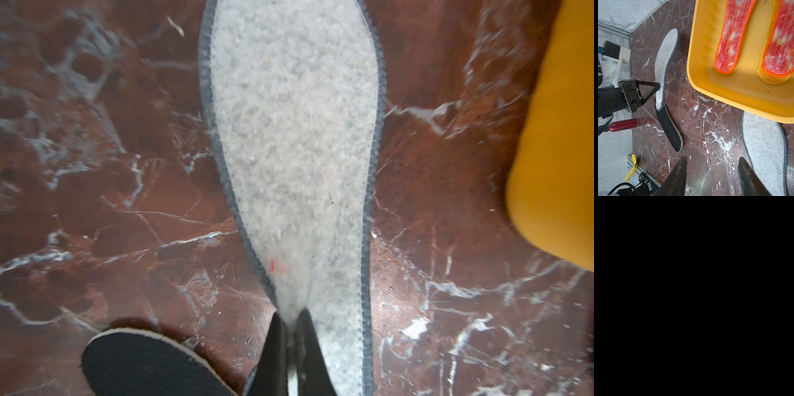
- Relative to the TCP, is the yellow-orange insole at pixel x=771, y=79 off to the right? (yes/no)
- Yes
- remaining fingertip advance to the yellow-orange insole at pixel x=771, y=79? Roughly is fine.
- 138 millimetres
